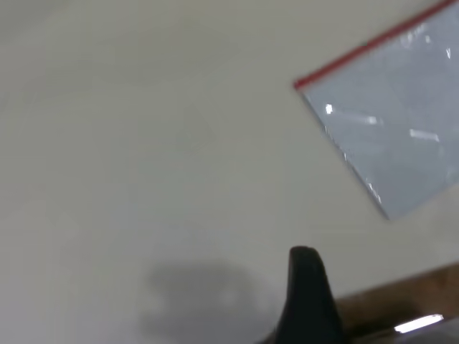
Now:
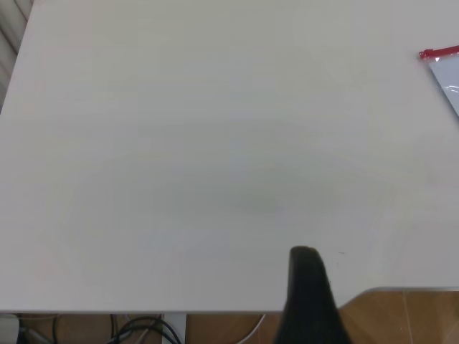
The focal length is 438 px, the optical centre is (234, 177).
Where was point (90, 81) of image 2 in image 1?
out of view
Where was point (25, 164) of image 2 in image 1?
out of view
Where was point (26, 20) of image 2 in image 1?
out of view
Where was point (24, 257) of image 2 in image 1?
out of view
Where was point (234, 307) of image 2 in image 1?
out of view
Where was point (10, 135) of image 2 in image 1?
out of view
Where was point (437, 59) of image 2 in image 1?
[307, 85]
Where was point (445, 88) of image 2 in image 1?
[319, 115]
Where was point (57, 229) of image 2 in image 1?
out of view
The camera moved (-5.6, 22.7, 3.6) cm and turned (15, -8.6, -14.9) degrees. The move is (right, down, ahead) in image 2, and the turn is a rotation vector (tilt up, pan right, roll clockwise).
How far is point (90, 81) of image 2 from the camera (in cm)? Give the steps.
Match in image 1: out of view, so can't triangulate
Depth ≈ 56.0 cm
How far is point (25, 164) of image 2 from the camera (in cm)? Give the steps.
Match in image 1: out of view, so can't triangulate
Depth ≈ 50.8 cm
